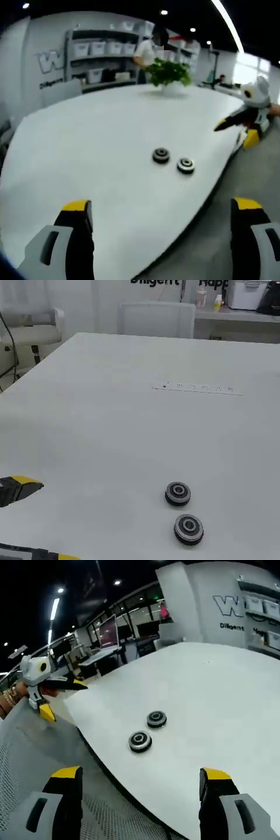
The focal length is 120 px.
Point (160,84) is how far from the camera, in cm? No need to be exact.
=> 88 cm
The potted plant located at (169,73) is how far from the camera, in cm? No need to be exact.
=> 78 cm
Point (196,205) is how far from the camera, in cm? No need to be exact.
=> 19 cm
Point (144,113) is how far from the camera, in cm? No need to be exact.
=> 57 cm
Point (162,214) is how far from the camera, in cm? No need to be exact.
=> 18 cm
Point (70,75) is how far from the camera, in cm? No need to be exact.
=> 173 cm
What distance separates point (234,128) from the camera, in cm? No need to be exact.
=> 47 cm
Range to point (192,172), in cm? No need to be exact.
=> 26 cm
